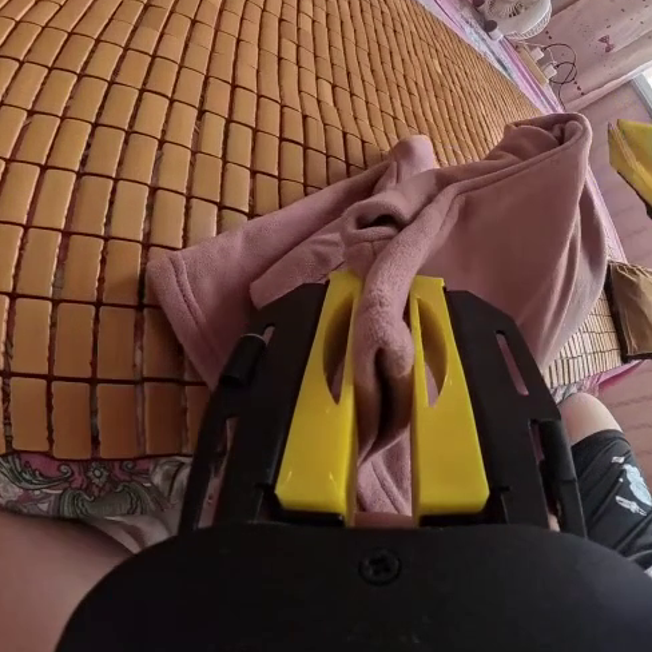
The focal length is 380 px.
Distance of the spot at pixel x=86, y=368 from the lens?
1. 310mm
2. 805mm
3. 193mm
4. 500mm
3. 193mm
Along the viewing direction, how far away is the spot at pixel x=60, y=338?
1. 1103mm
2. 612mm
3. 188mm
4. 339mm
3. 188mm
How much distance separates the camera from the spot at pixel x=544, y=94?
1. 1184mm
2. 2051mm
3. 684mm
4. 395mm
1. 1184mm
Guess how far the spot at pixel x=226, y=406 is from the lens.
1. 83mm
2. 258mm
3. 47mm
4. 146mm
1. 83mm
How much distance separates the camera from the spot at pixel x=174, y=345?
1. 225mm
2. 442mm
1. 225mm
